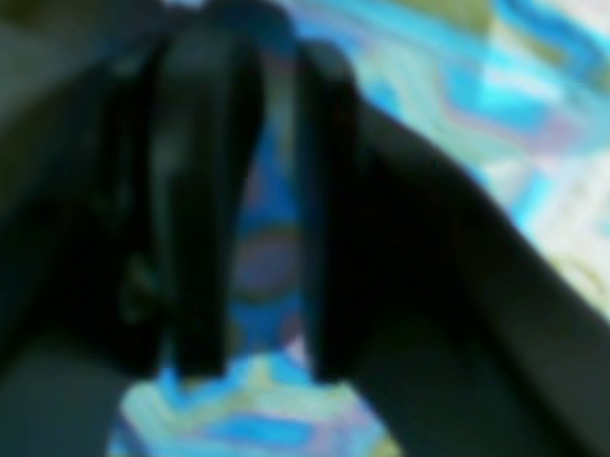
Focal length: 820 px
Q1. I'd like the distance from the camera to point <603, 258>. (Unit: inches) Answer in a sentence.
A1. From the lens, point <603, 258> is about 6.3 inches away.

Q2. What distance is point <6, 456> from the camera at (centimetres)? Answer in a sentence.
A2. The depth of point <6, 456> is 6.8 centimetres.

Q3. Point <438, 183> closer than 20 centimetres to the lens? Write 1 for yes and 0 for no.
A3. 1

